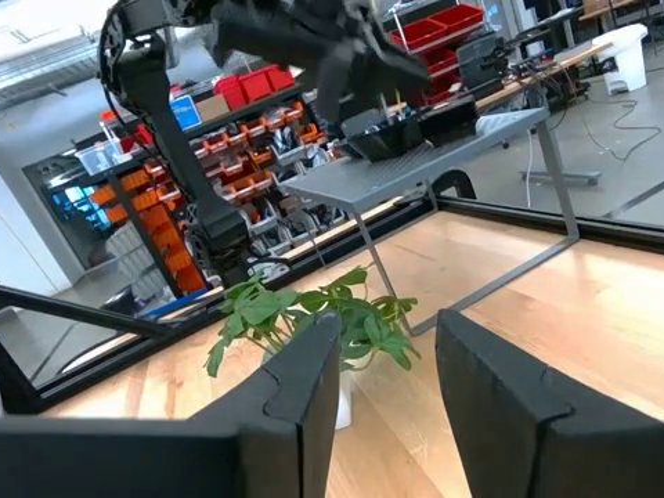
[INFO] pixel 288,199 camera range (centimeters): 234
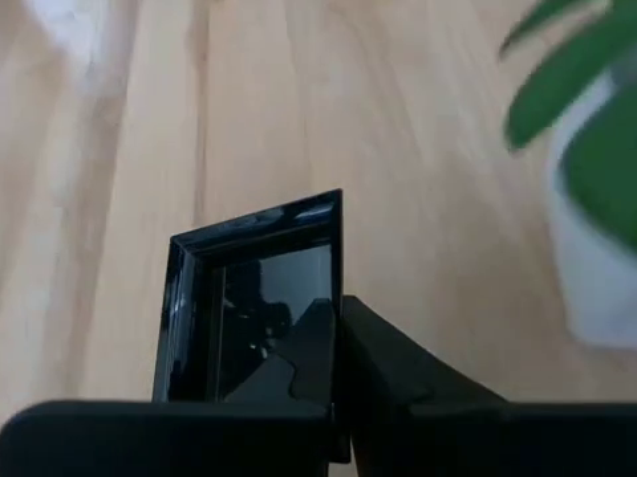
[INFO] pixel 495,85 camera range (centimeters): 19
